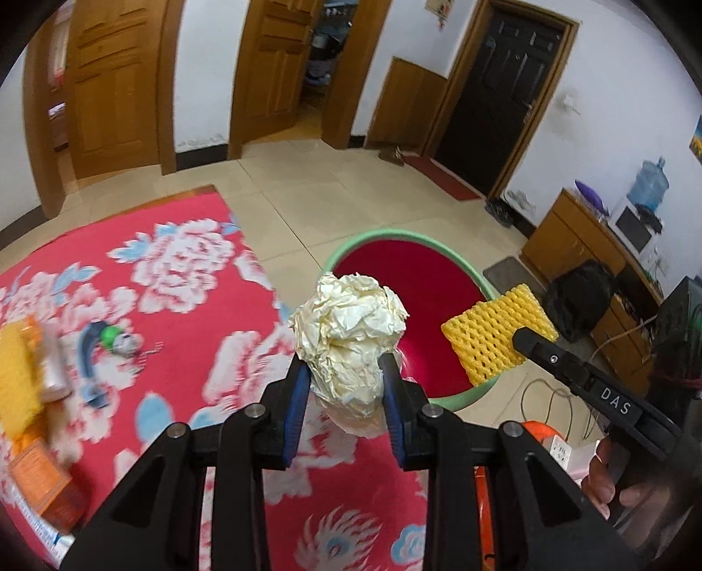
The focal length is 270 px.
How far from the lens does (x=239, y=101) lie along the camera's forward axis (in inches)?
48.38

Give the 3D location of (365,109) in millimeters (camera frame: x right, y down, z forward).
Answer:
(145, -1440, 1797)

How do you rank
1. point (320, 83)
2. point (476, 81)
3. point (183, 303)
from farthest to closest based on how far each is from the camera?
point (320, 83)
point (476, 81)
point (183, 303)

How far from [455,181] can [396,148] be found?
621 millimetres

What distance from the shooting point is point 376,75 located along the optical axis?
156.1 centimetres

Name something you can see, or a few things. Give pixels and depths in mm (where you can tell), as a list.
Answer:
- red floral cloth [166,272]: 225 mm
- crumpled cream paper ball [348,333]: 99 mm
- yellow net [16,377]
- orange packet [39,476]

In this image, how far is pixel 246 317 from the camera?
0.719 ft

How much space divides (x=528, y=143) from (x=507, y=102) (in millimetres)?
481

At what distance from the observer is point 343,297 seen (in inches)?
4.08

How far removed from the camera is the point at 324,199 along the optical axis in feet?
4.64

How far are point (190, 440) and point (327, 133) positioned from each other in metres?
2.38

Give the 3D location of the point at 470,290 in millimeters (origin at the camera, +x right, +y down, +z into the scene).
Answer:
(179, 0, 362)

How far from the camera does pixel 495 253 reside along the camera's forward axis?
1512 mm

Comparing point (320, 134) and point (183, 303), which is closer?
point (183, 303)

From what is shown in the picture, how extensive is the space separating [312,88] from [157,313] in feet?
12.12

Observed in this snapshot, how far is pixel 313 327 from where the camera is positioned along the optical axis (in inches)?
3.89

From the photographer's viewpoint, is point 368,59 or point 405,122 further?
point 405,122

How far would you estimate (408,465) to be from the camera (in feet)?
0.21
